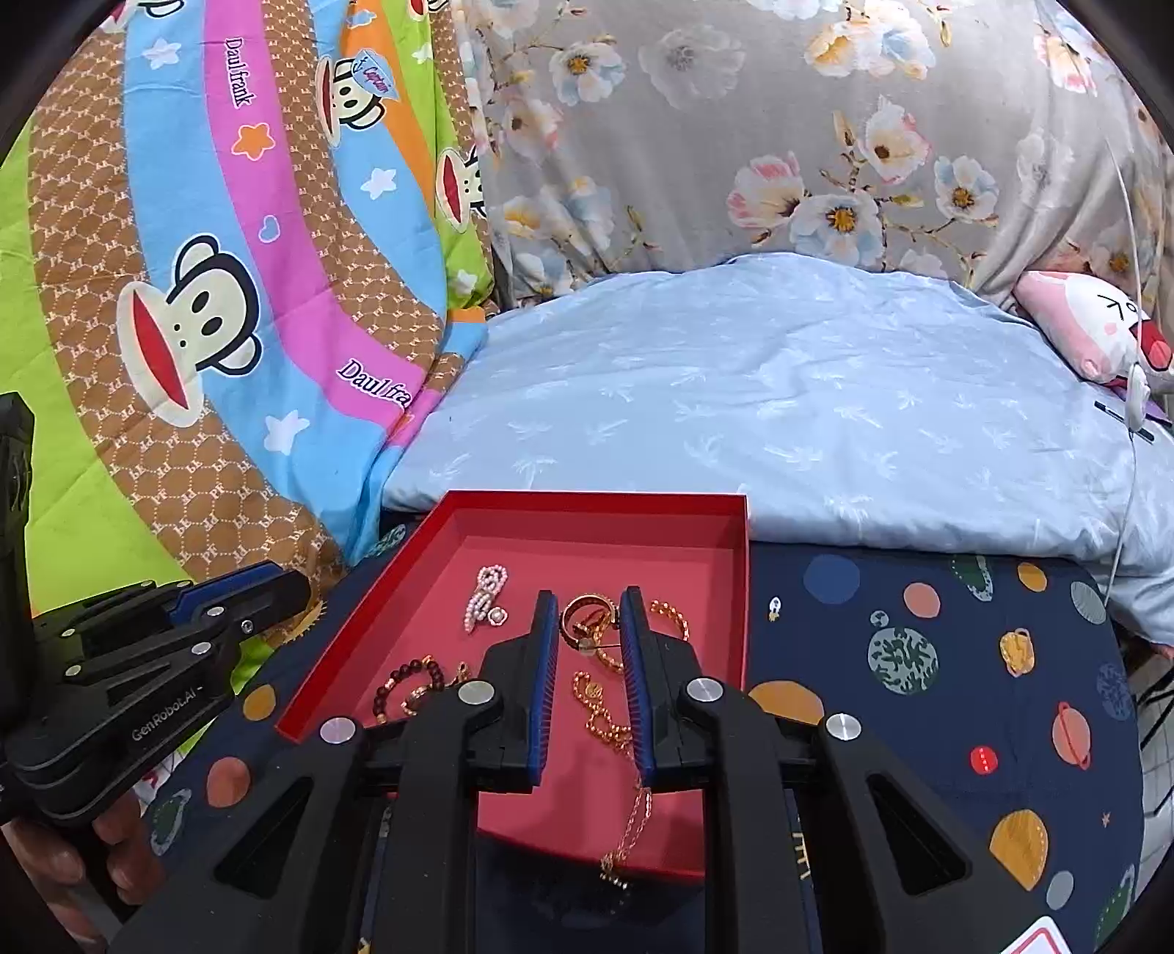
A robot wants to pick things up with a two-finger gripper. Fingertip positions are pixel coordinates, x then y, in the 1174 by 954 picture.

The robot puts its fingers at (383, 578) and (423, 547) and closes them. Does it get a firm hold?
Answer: No

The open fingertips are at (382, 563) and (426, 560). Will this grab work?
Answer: Yes

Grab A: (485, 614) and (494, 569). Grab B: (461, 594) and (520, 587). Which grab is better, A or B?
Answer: B

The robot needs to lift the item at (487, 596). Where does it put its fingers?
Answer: [[463, 598], [514, 596]]

